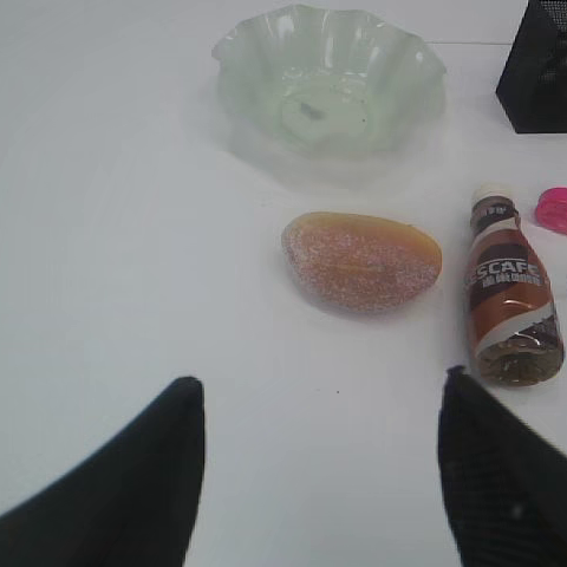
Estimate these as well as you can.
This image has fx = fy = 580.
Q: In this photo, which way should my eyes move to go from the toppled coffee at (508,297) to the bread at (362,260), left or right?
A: left
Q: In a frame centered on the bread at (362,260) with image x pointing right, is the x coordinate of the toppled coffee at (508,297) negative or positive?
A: positive
